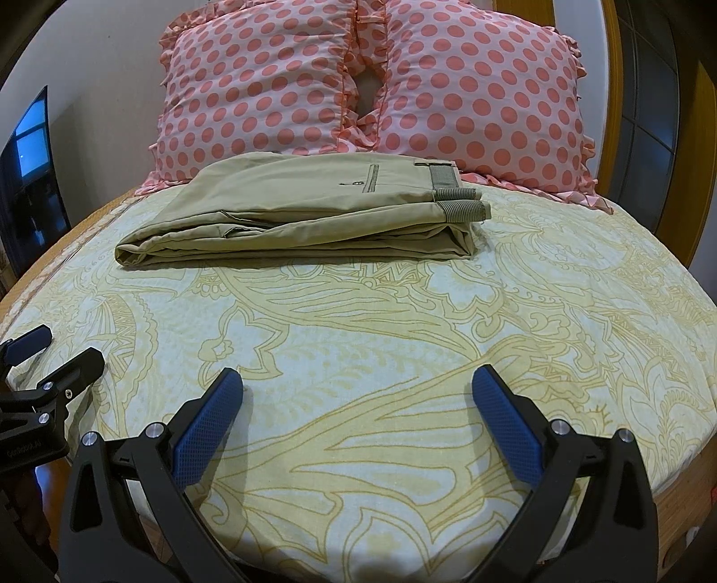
How far off is the spot at pixel column 428, row 435 from whoever took this picture? No need to be exact. Answer: 10 cm
How far off is the spot at pixel column 285, row 161 from whoever took this picture? No need to be exact. Answer: 33 cm
How far off is the spot at pixel column 491, row 313 from whoever took this picture? No need to be exact. Answer: 15 cm
How far off is the spot at pixel column 349, row 202 from whoever took this picture? No need to be exact. Answer: 19 cm
How far off is the spot at pixel column 477, row 372 from whoever took this picture? No need to be exact. Answer: 11 cm
How far off is the spot at pixel column 133, row 296 from whoever took this picture? No need to be exact. Answer: 17 cm
Range to the spot at pixel column 209, row 199? No need to be exact. Answer: 28 cm
